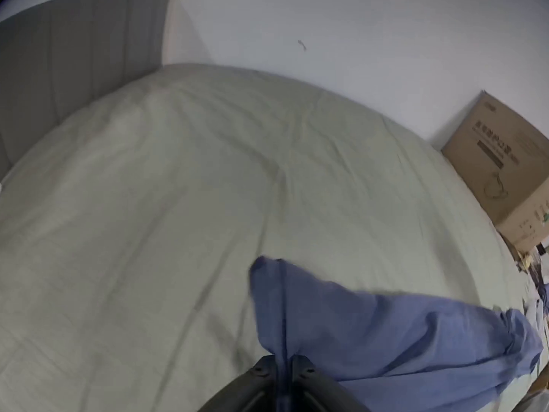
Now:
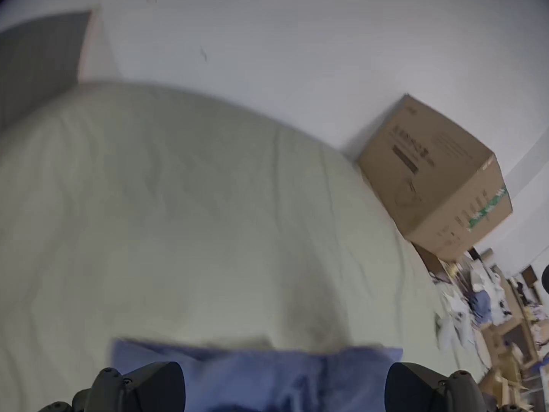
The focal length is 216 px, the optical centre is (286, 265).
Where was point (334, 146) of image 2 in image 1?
[423, 136]
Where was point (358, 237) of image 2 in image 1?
[474, 224]
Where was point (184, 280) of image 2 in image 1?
[406, 248]
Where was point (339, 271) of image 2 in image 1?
[475, 251]
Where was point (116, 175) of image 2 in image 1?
[298, 144]
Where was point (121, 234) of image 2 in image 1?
[342, 201]
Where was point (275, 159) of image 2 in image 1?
[401, 149]
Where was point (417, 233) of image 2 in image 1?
[504, 224]
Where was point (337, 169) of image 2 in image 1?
[437, 160]
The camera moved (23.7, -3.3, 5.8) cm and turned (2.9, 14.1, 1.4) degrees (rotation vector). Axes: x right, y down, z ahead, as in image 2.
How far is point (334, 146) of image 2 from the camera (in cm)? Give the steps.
Match in image 1: (423, 136)
Lens distortion: too large to triangulate
Depth ~ 103.5 cm
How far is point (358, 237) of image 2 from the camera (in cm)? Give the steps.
Match in image 1: (474, 224)
Lens distortion: too large to triangulate
Depth ~ 55.5 cm
